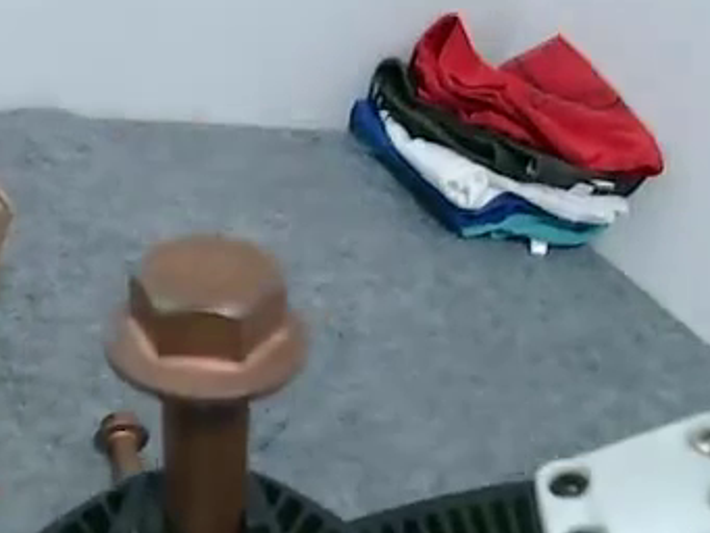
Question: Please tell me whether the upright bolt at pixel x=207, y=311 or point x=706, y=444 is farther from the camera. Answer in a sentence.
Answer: Point x=706, y=444 lies farther out.

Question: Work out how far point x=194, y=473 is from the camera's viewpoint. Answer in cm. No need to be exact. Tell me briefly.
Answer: Approximately 11 cm.

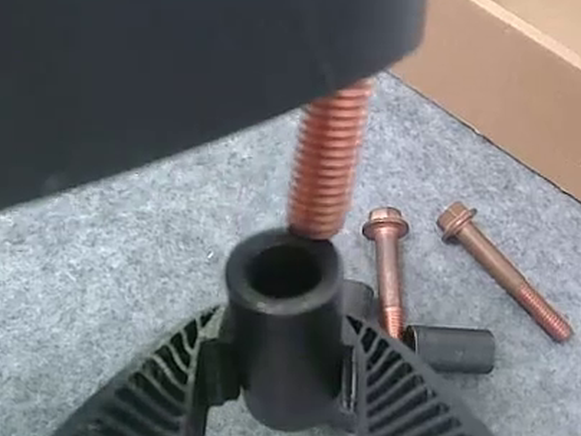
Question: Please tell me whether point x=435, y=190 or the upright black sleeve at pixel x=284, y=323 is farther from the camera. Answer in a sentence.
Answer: Point x=435, y=190 lies farther out.

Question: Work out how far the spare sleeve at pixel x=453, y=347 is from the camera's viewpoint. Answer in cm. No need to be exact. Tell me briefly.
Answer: Approximately 26 cm.

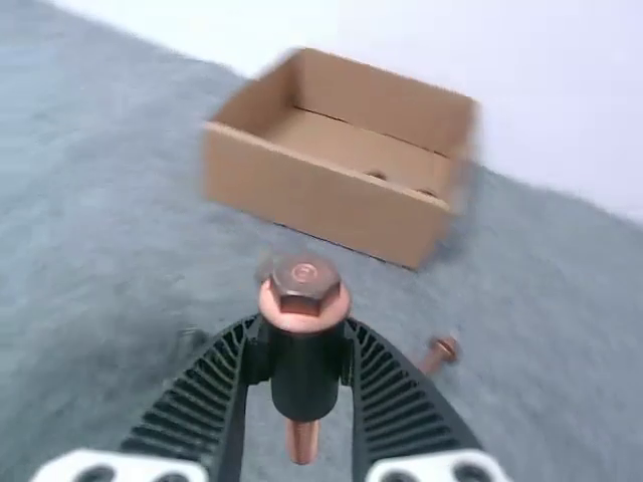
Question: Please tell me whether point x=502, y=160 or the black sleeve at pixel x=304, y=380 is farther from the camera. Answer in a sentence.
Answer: Point x=502, y=160 lies farther out.

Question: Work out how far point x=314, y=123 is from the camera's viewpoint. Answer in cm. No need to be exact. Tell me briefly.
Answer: Approximately 48 cm.

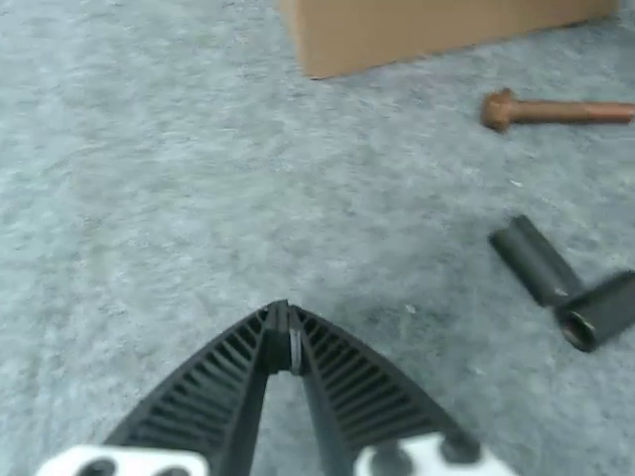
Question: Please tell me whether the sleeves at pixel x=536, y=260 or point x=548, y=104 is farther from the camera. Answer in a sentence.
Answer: Point x=548, y=104 lies farther out.

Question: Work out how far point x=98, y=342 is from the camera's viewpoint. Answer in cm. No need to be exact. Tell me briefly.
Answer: Approximately 18 cm.

